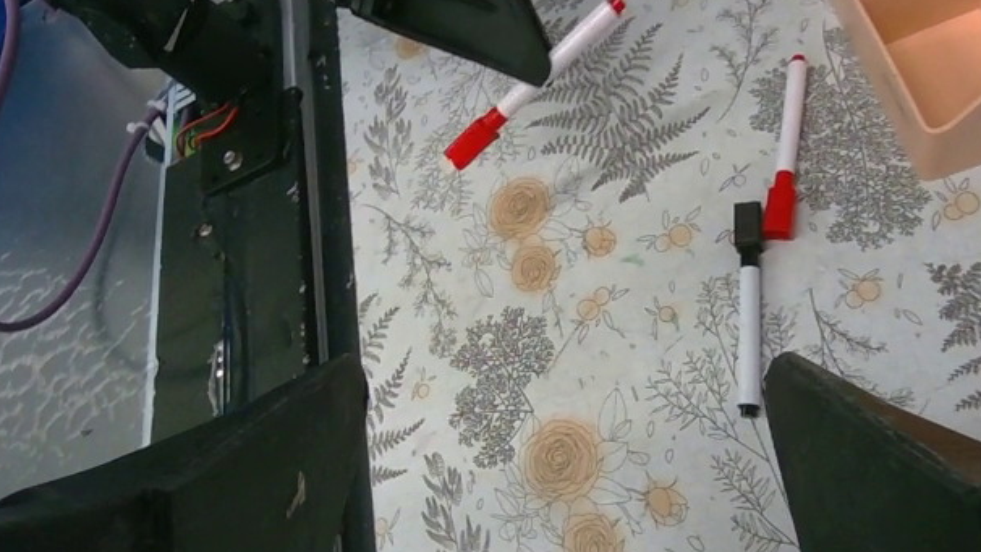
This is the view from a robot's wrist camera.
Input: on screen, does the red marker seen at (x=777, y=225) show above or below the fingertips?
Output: above
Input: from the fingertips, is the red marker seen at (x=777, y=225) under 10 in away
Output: yes
